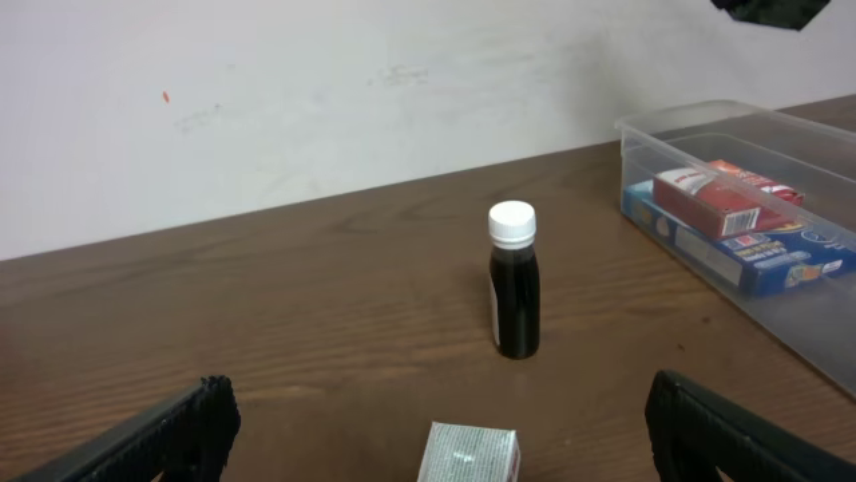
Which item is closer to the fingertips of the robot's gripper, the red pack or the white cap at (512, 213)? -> The white cap.
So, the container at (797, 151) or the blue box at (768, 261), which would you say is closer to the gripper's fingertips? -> The blue box.
